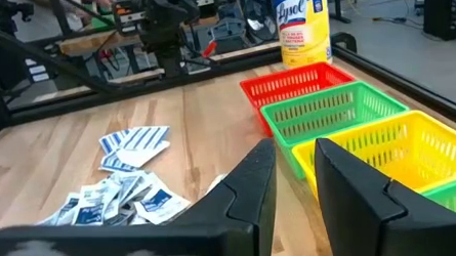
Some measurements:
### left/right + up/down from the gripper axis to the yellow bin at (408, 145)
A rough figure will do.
6 in right, 5 in down

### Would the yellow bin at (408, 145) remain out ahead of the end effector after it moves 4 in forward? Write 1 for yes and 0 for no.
1

